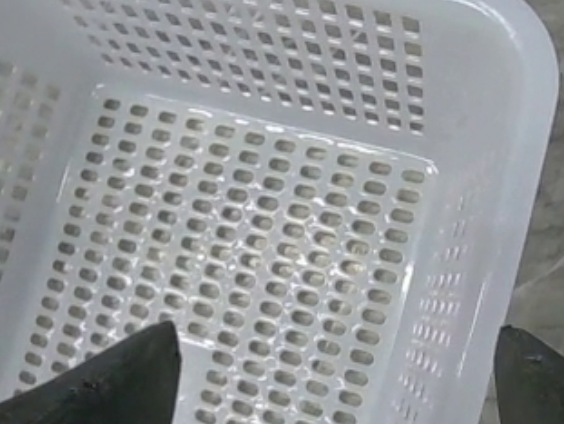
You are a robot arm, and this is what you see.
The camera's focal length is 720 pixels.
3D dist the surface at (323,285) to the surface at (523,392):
8.3 inches
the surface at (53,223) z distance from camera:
14.9 inches
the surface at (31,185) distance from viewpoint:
14.7 inches
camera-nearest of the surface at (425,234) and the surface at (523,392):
The surface at (523,392)
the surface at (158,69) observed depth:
13.4 inches
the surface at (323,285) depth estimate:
12.9 inches
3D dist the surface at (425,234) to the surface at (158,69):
5.7 inches
